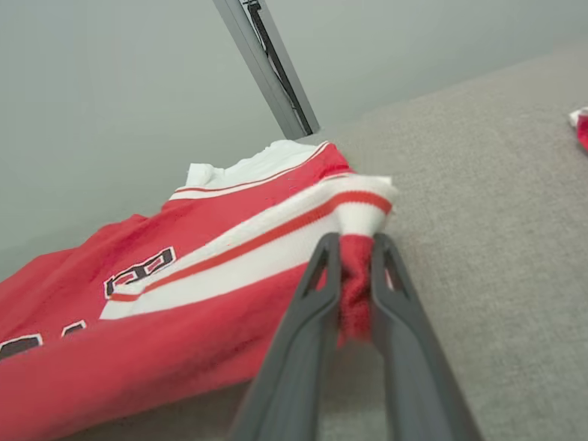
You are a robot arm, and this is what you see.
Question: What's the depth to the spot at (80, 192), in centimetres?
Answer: The spot at (80, 192) sits about 84.3 cm away.

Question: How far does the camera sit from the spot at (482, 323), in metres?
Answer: Somewhere near 0.142 m.

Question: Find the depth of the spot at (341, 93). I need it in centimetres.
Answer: It's 66.2 cm away.

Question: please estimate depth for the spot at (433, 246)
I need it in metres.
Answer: About 0.184 m from the camera.

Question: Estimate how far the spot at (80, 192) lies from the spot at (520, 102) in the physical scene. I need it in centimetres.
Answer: Somewhere around 84.7 cm.

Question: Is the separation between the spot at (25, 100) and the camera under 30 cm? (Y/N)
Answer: N

